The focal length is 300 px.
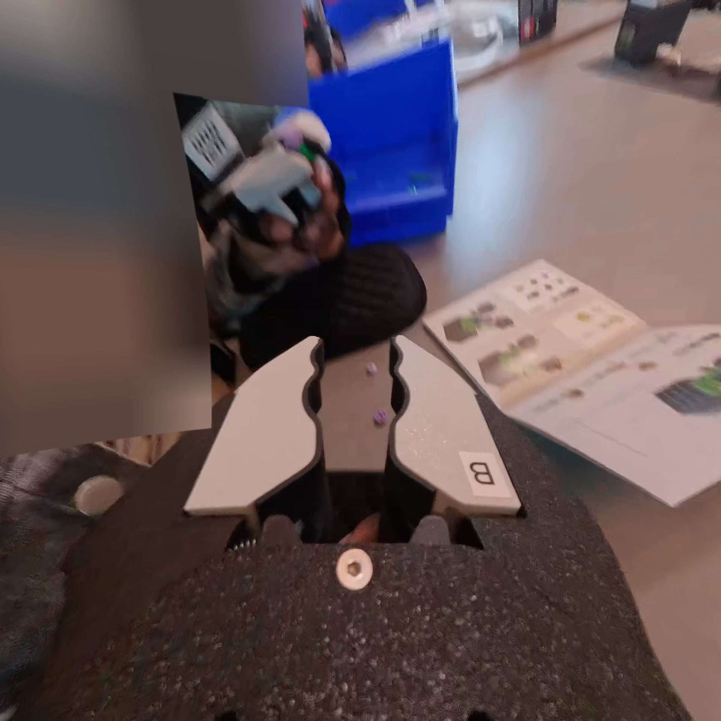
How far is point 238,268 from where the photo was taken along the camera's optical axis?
0.27m

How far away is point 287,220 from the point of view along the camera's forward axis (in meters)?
0.19

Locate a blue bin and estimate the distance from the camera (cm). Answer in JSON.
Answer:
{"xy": [390, 156], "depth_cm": 46.8}

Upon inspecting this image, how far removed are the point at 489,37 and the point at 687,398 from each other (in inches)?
33.00

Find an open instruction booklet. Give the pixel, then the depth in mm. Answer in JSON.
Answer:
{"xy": [585, 370], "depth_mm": 195}

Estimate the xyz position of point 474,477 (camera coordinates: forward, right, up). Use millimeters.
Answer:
(69, 26, -27)

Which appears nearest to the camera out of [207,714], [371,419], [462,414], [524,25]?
[207,714]

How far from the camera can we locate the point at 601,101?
0.39 m

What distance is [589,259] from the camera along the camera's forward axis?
25.4 cm

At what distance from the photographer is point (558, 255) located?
266 mm

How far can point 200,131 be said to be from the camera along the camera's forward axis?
8.85 inches

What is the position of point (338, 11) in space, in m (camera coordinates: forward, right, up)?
(1.035, -0.076, 1.194)

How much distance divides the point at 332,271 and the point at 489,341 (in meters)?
0.17

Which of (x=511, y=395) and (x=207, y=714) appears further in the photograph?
(x=511, y=395)

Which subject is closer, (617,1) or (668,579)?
(668,579)

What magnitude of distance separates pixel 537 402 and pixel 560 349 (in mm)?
52

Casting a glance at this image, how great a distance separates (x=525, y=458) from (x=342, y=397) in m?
0.18

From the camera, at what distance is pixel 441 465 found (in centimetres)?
7.2

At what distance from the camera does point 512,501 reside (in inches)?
2.54
